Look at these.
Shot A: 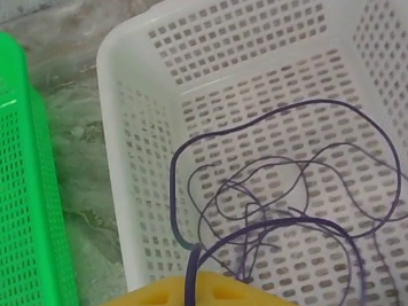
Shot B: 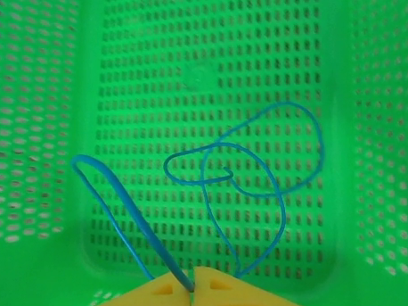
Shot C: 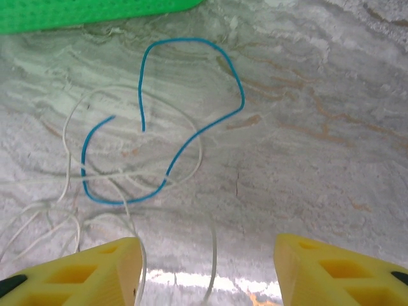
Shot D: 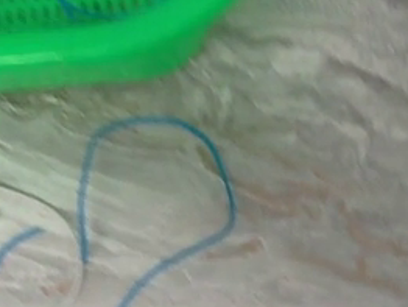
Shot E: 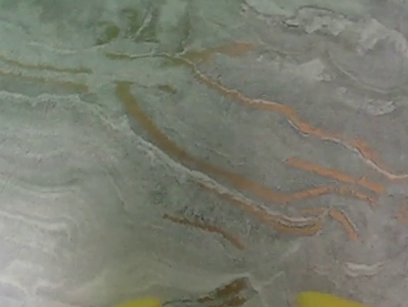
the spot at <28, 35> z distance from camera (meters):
0.100
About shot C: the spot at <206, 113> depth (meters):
0.169
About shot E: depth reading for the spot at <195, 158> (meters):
0.102
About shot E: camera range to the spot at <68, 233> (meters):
0.102
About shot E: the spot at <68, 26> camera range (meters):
0.101
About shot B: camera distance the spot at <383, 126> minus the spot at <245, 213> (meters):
-0.062
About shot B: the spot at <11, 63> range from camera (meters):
0.224
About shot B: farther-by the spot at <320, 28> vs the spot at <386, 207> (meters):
0.069
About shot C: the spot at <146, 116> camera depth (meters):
0.173
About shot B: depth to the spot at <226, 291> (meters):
0.077
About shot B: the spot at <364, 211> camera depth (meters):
0.196
